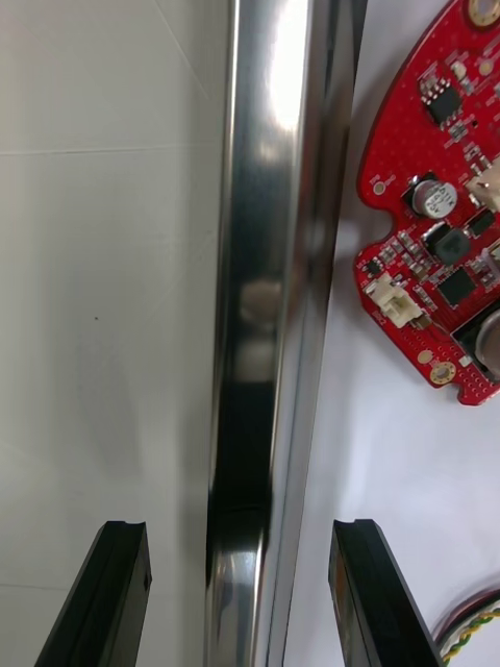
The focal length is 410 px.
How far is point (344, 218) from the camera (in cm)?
8.7
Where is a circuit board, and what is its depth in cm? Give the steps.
Location: (434, 151)
Edges: (427, 30), (427, 379)
Size in pixels = 379 - 30 = 349 px
Real size: about 6.7 cm
Distance = focal length * real size / size in pixels = 410 * 6.7 / 349 = 7.9 cm
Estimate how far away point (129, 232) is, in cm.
9.1
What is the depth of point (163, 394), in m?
0.104
